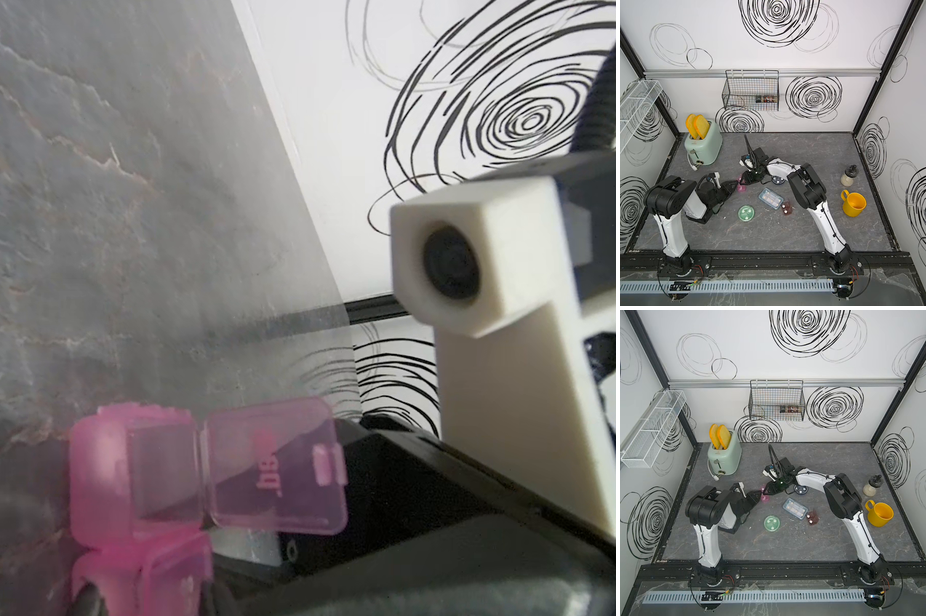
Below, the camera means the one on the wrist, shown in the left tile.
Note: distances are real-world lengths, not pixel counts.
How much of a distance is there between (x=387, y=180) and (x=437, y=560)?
0.591m

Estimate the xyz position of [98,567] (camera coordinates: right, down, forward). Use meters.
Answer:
(-0.045, 0.053, 0.097)

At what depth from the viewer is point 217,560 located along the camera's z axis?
14.6 cm

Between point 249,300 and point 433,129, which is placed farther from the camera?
point 433,129

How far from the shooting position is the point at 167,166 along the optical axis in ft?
0.659

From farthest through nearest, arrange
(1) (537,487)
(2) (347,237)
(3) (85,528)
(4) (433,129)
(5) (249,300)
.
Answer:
(2) (347,237) → (4) (433,129) → (5) (249,300) → (1) (537,487) → (3) (85,528)

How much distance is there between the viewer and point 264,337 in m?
0.313

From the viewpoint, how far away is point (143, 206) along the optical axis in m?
0.170

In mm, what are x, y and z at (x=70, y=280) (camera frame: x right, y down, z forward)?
(-62, -7, 118)

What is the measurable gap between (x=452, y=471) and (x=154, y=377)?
0.090 metres

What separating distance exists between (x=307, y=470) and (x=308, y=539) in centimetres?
4.2

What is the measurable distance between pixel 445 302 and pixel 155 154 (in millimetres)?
119

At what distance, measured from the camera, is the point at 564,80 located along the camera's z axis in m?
0.592

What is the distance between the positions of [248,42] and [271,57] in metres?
0.028

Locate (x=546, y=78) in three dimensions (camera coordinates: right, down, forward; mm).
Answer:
(220, -212, 586)

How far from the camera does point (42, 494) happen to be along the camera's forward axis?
0.095m

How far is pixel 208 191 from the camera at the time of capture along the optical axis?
252 mm

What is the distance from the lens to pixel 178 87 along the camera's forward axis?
232 mm

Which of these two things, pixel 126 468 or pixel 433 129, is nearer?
pixel 126 468

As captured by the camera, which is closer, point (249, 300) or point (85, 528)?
point (85, 528)

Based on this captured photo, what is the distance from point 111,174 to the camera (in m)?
0.151

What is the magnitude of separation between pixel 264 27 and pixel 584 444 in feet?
1.403

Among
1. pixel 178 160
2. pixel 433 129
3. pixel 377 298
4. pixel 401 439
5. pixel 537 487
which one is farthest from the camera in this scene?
pixel 377 298
